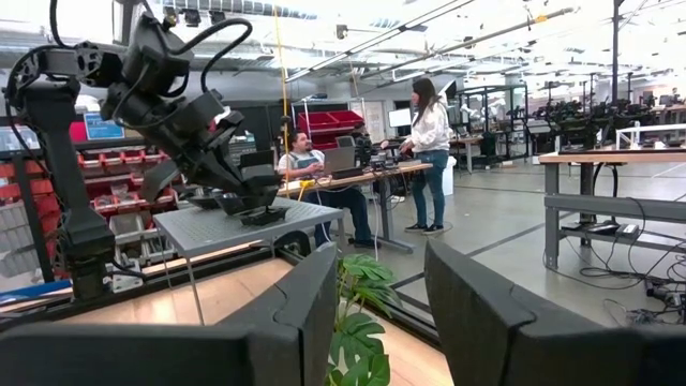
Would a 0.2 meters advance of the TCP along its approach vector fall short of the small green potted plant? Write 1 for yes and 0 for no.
0
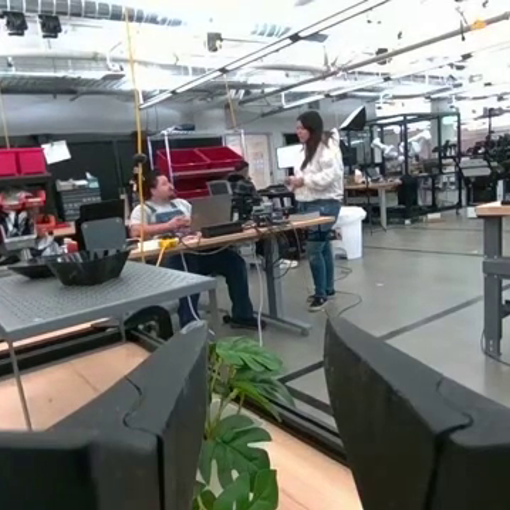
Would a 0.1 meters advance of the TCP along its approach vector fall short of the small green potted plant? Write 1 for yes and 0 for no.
1
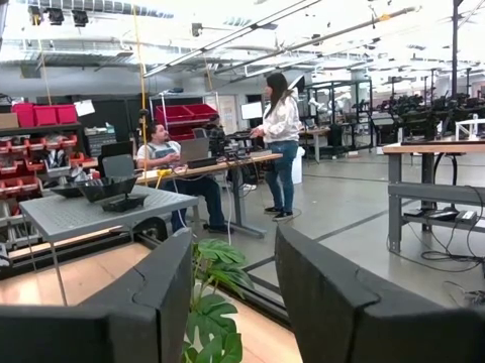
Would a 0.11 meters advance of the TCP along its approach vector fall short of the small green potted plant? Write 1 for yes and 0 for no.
1
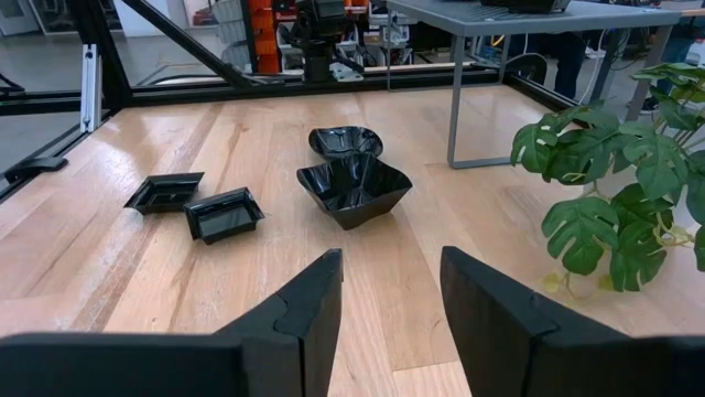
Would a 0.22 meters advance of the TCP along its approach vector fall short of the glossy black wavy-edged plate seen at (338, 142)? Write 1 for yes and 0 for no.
1
